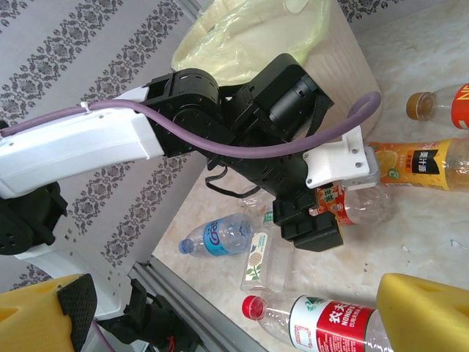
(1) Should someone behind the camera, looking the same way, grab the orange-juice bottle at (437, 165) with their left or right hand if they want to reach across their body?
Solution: left
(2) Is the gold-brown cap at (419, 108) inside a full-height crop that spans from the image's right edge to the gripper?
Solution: yes
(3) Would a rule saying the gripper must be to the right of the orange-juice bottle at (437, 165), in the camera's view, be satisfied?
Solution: no
